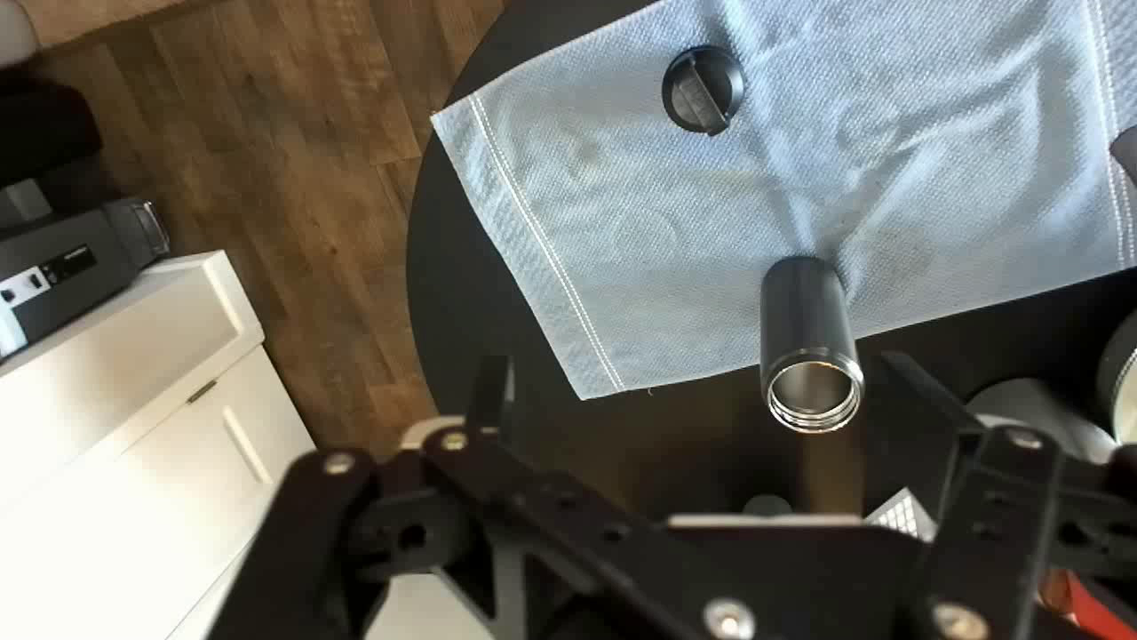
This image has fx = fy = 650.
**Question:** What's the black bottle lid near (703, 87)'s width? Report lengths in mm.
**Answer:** Around 73 mm across.

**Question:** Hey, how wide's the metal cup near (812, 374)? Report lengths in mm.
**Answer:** Around 79 mm across.

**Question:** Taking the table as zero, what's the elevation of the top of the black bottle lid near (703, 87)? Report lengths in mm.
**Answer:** It reaches 83 mm.

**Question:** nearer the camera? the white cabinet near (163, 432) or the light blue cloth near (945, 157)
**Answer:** Pretty sure it's the light blue cloth.

